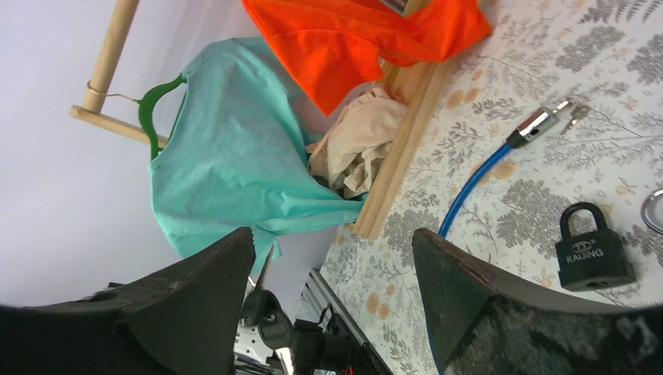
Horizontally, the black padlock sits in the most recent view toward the right.
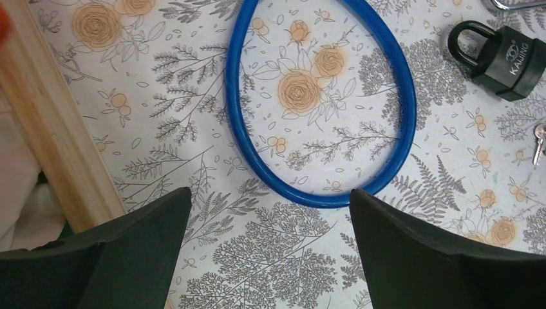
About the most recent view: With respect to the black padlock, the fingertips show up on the left side of the frame.
